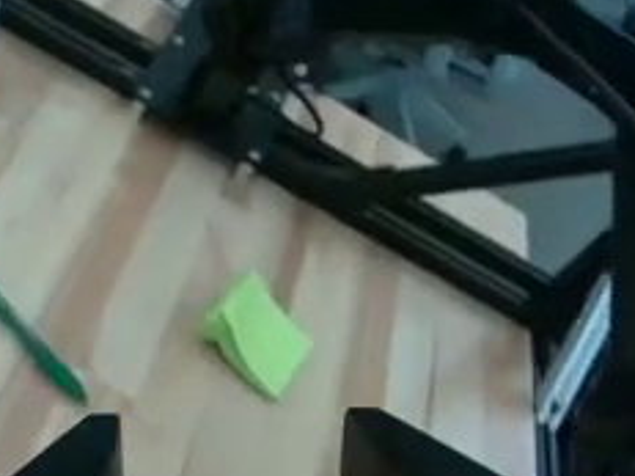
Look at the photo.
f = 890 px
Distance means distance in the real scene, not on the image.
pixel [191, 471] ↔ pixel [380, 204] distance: 37.5 centimetres.
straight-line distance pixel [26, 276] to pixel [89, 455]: 52.6 centimetres.
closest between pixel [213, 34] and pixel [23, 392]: Pixel [23, 392].
